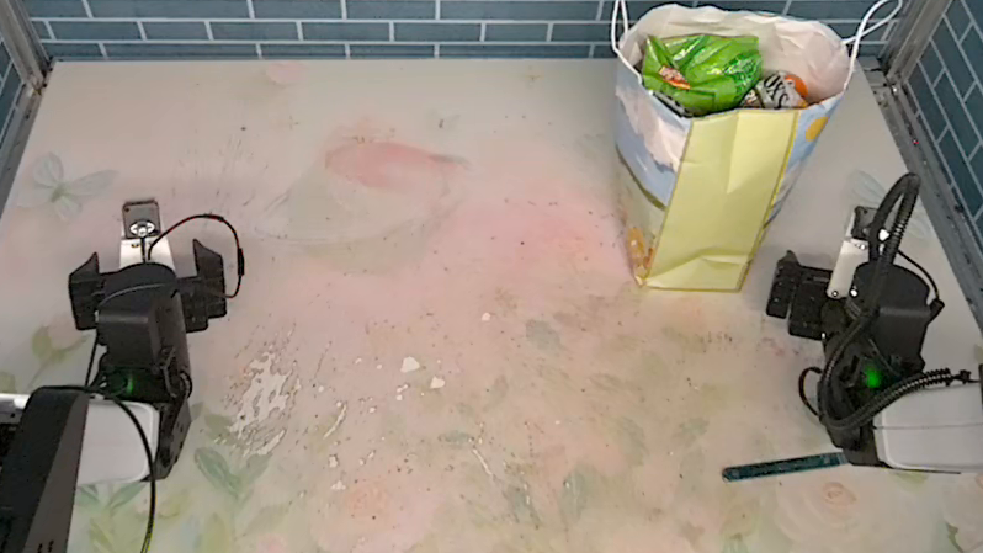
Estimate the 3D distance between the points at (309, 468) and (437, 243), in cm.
29.5
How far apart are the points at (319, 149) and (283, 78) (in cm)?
14.1
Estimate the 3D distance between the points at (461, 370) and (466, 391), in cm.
2.4
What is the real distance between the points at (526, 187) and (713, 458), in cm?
37.7
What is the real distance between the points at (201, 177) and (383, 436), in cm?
41.0
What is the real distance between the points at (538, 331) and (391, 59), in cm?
46.0
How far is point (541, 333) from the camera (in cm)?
98.8
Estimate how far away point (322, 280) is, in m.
1.032
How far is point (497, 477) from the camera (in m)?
0.883
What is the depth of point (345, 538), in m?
0.844
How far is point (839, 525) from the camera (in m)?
0.855
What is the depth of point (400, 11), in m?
1.227
